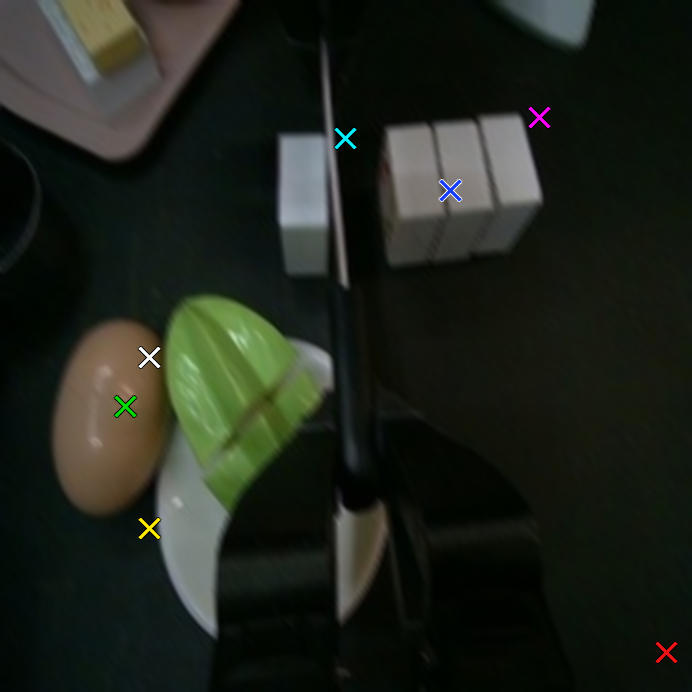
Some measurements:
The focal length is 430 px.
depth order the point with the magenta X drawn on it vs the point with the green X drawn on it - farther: point with the magenta X drawn on it
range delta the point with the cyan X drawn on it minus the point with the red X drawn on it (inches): 2.1
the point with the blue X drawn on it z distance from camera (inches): 7.0
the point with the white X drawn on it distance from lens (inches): 6.8
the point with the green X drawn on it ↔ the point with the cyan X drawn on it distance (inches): 6.1
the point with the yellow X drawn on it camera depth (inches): 7.2
